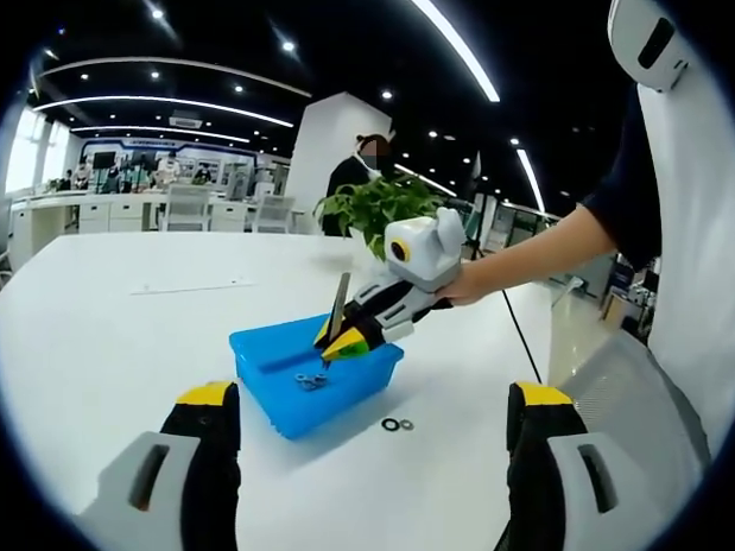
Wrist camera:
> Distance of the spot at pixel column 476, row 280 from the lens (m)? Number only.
0.277
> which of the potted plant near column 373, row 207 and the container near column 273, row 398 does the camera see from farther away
potted plant
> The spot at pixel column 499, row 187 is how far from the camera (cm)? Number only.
478.7
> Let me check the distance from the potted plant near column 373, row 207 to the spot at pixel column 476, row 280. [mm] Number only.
495
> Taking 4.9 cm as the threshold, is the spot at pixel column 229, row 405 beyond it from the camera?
yes
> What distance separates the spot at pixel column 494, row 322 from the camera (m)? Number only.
0.595
